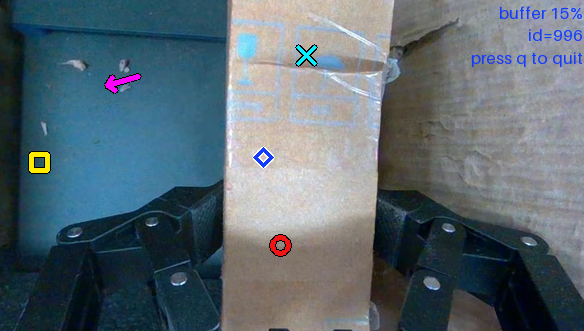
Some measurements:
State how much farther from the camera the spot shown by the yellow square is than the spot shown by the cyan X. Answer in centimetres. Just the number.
19
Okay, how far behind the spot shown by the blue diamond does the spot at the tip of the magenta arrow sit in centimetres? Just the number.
19
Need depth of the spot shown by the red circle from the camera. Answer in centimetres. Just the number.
12
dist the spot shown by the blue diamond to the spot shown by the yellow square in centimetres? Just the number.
28
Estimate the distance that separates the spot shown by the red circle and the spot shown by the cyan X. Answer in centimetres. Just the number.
6
